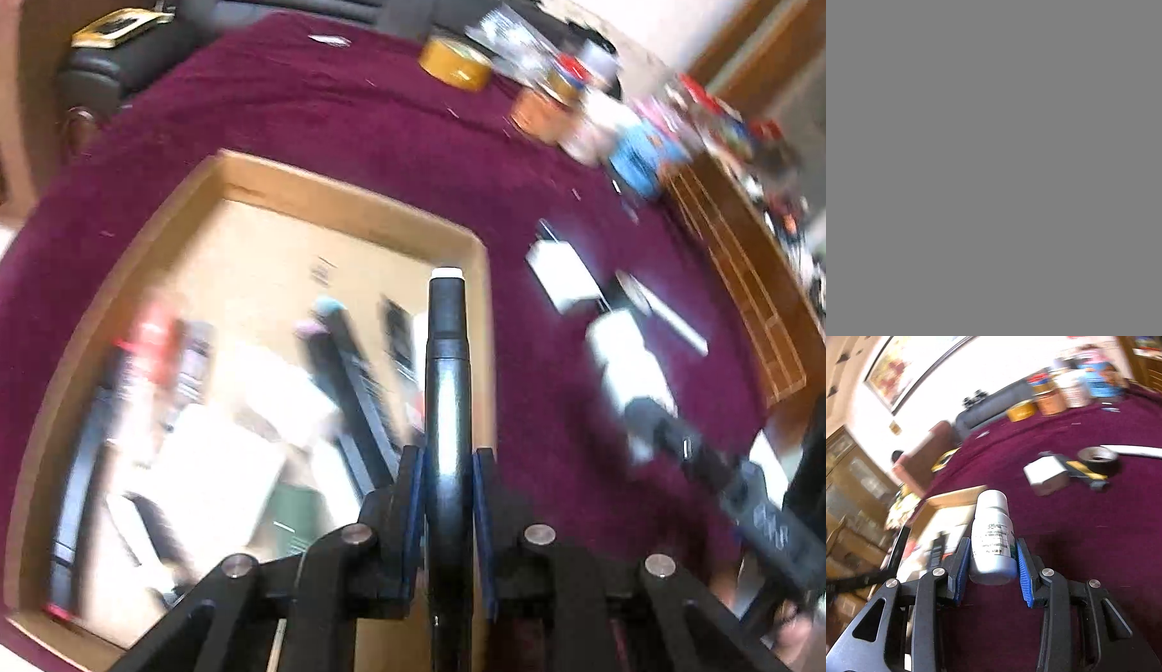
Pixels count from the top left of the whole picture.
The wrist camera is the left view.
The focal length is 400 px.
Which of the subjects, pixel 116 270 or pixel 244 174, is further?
pixel 244 174

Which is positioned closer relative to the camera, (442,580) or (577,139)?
(442,580)

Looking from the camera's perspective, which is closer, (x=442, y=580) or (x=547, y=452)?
(x=442, y=580)

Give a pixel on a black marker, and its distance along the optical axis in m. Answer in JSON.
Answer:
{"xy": [447, 383], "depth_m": 0.122}

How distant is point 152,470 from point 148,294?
111mm

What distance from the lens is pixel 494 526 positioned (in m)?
0.080

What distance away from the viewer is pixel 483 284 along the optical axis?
0.827 ft

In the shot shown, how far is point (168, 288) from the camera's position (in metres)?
0.206

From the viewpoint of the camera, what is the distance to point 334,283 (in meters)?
0.253

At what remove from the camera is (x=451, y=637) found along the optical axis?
9.2cm

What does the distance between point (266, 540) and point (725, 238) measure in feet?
4.530

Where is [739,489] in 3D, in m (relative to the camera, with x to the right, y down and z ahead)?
(0.134, 0.063, 0.112)

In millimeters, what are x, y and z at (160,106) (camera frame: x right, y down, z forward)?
(-256, -228, 283)

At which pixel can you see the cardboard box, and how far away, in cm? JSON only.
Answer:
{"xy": [348, 192], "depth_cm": 25.6}

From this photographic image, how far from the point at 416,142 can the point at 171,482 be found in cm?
38.4

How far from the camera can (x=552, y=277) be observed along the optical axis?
1.055 feet

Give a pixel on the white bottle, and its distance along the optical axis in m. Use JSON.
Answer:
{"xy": [629, 362], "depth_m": 0.185}

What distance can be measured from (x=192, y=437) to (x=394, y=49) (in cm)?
66.1

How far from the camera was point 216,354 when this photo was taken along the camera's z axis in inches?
7.78

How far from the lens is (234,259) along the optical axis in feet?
0.771
